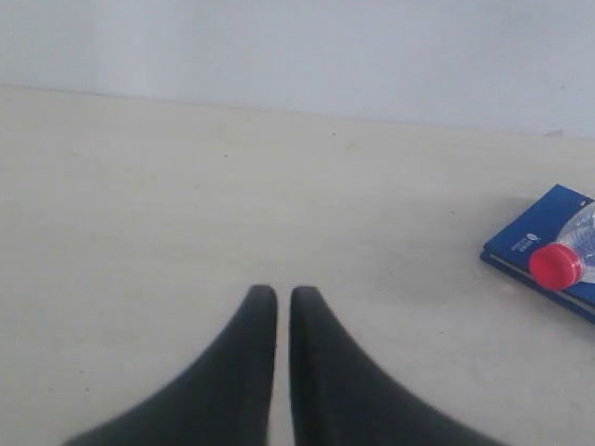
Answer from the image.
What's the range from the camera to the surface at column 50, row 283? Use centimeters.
39.3 centimeters.
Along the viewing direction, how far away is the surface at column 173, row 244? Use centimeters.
44.2 centimeters.
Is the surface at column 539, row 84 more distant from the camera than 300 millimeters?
Yes.
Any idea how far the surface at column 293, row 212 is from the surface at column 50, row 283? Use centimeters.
21.5 centimeters.
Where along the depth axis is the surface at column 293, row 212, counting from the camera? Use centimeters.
49.7 centimeters.
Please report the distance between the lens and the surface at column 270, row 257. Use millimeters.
439 millimeters.
